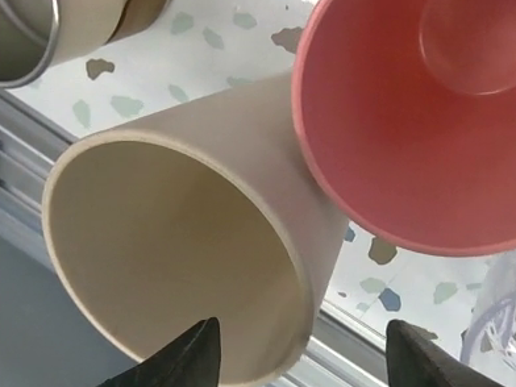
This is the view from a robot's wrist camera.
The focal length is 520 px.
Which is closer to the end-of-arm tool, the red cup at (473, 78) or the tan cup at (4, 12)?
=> Closest is the red cup.
